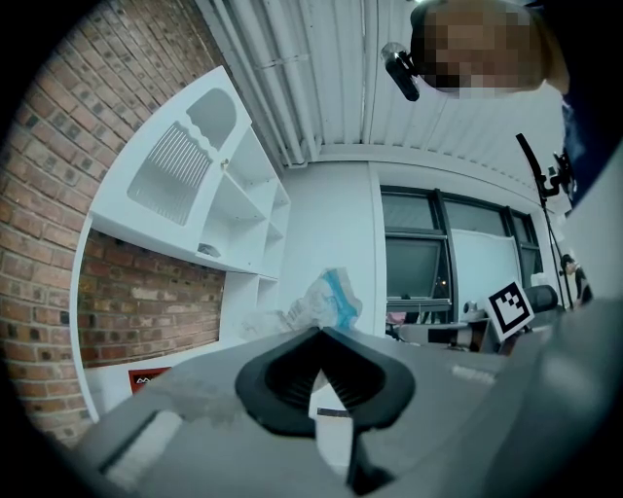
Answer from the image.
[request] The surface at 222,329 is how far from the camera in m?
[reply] roughly 0.70 metres
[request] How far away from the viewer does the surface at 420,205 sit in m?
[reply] roughly 1.71 metres
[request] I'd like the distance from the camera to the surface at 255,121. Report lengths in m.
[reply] roughly 0.99 metres
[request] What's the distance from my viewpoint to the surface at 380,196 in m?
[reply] roughly 1.42 metres
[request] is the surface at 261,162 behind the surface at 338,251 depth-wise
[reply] no
